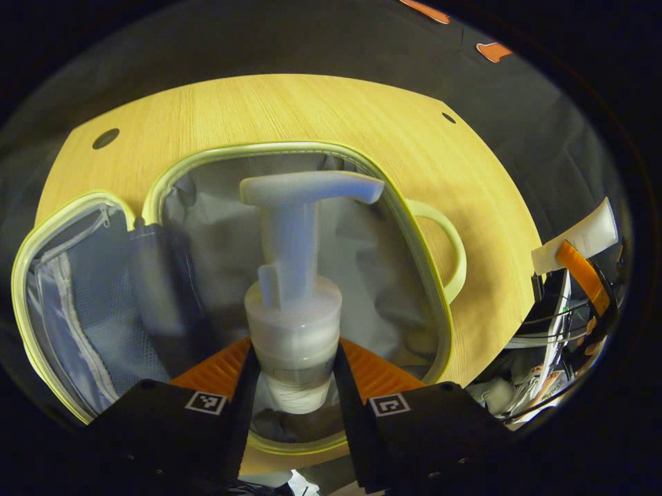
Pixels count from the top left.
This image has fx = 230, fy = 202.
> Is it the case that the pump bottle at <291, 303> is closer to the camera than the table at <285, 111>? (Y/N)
Y
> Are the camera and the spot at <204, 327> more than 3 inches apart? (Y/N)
Y
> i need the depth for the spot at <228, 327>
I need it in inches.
6.5 inches
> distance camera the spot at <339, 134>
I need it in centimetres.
32.2 centimetres
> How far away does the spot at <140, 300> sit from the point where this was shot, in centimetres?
12.2 centimetres
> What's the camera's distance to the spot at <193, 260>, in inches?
7.0 inches
